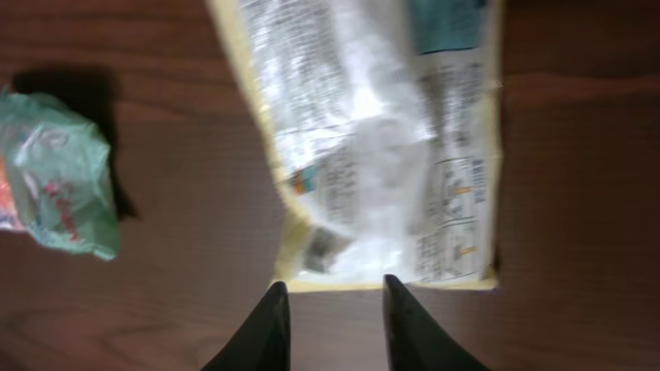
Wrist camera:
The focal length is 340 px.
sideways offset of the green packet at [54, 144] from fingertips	Left: 16.3 cm
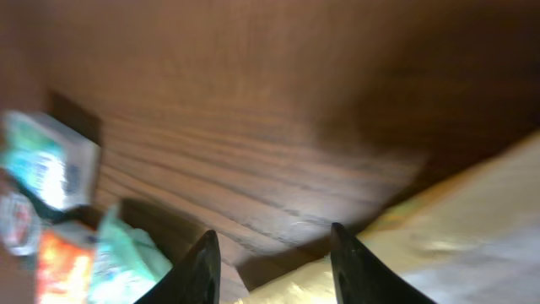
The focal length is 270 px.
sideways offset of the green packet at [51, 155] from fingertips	Left: 15.0 cm
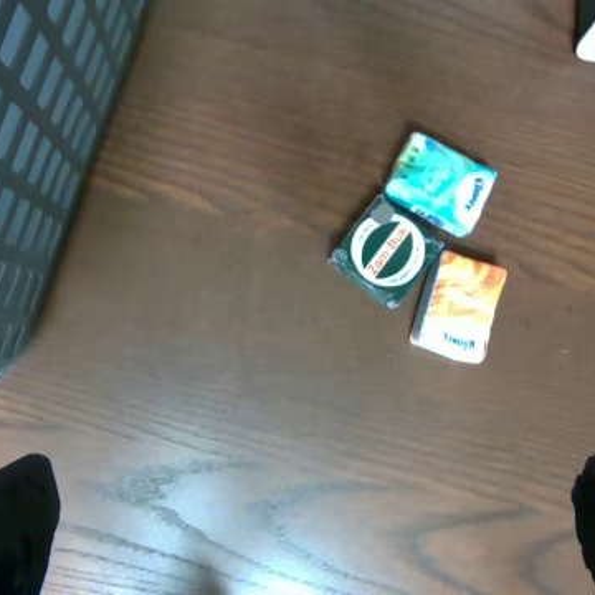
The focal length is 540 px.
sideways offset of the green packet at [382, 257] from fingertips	Right: 5.3 cm
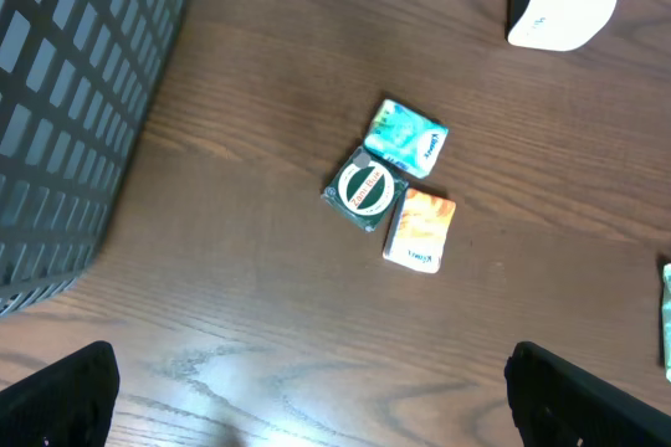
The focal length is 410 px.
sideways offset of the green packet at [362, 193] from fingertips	Right: 5.3 cm
